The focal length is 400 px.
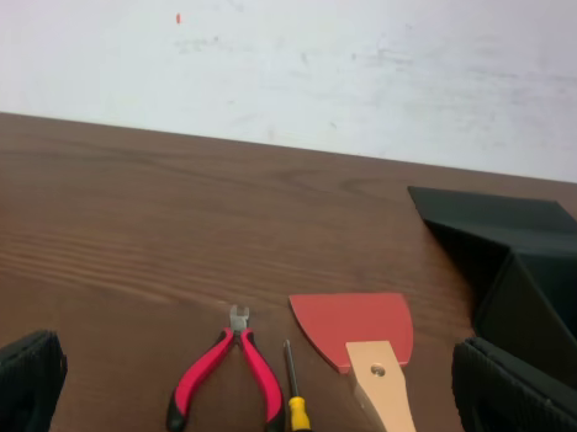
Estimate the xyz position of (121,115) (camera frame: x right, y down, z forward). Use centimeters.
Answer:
(-27.0, -16.3, 62.8)

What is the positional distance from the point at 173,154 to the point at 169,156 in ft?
0.034

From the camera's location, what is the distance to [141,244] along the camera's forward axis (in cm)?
38.7

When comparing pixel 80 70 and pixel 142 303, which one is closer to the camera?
pixel 142 303

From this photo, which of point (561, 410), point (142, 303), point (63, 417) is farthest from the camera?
point (142, 303)

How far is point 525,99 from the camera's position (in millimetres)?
551

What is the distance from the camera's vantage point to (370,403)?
0.844 ft

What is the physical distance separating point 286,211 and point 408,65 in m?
0.264

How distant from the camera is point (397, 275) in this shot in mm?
391

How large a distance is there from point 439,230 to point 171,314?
1.015 ft

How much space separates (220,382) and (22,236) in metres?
0.257

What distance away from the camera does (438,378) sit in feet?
0.971

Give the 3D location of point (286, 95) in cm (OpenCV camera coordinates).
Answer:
(-0.4, -17.5, 58.0)

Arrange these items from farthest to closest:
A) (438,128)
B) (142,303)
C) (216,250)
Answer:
(438,128) → (216,250) → (142,303)

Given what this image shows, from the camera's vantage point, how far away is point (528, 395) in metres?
0.073

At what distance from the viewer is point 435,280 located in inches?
15.38

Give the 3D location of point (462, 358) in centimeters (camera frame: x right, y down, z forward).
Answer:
(4.0, 3.3, 9.5)

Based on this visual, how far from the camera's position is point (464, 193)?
1.788 feet

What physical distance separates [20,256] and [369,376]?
0.320 metres

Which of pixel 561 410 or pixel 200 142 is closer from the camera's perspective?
pixel 561 410

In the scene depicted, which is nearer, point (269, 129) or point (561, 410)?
point (561, 410)

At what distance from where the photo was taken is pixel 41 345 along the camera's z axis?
0.083m

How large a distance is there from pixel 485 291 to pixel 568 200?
10.89 inches
